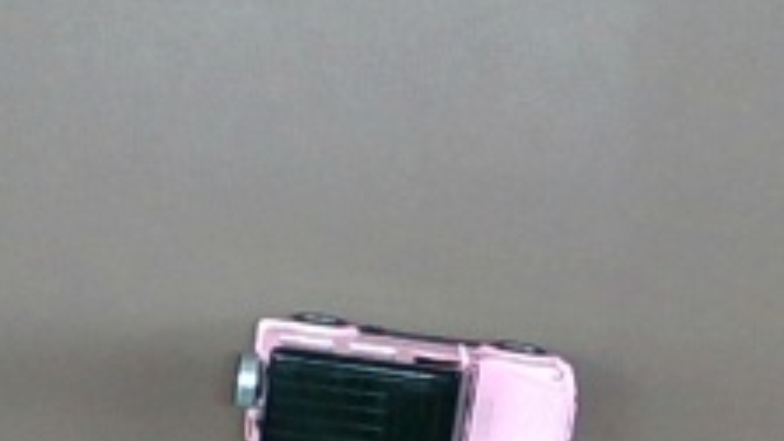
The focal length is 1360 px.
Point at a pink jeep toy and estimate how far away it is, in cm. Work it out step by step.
Pixel: (334, 393)
Edges: (236, 377), (571, 426)
Span in pixels = √((571 − 236)² + (426 − 377)²) = 339 px
Real span ≈ 12.8 cm
Distance = focal length × real span / span in pixels = 1360 × 12.8 / 339 = 51.4 cm
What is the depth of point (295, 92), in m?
0.52
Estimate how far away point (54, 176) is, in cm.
52.2
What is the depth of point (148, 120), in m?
0.52
